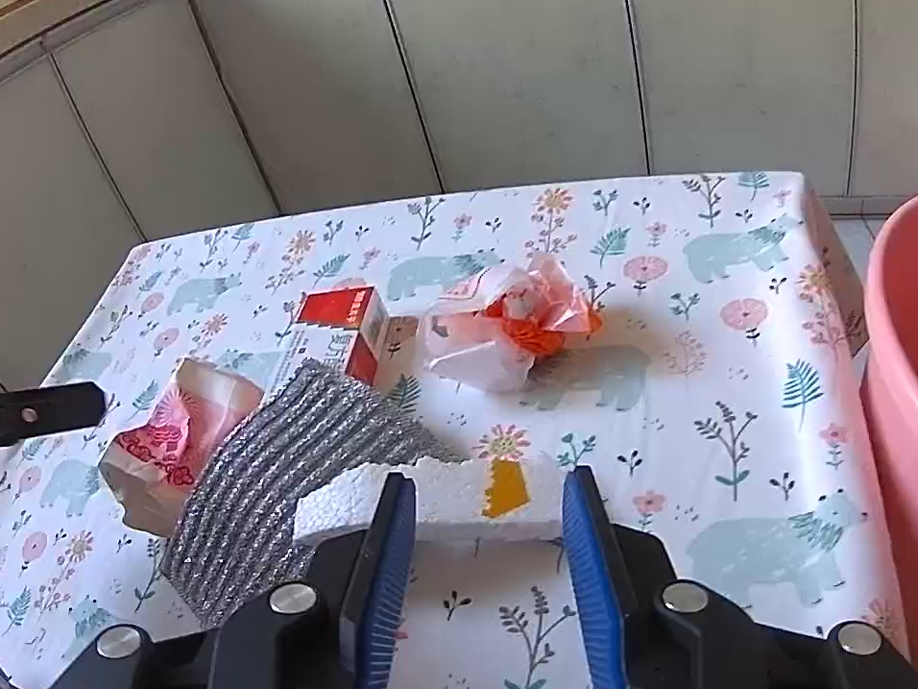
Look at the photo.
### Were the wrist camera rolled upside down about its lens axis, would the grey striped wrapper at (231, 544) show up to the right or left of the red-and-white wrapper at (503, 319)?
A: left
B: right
B

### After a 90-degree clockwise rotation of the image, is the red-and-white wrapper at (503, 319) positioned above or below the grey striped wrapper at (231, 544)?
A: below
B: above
A

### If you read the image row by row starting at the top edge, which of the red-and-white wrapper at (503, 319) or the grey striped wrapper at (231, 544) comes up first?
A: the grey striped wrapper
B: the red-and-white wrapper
B

